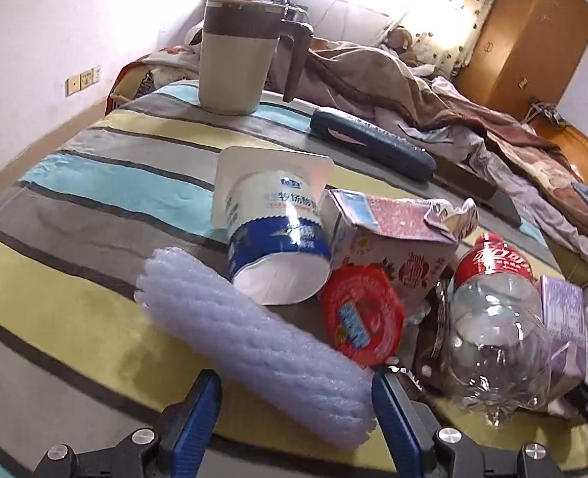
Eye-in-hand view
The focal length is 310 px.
[request] Can you tell how far the red label at (x=494, y=261) is from the camera?
[reply] 6.1 inches
[request] Taking depth into account, what's the distance between the round red foil lid at (x=361, y=314) and the pink milk carton at (x=396, y=243)?
[reply] 1.6 inches
[request] What's the camera depth reading for the pink milk carton at (x=396, y=243)?
[reply] 5.8 inches
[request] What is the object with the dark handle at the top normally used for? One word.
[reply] Drinking
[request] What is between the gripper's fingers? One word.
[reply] Sleeve
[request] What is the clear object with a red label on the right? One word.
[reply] Bottle
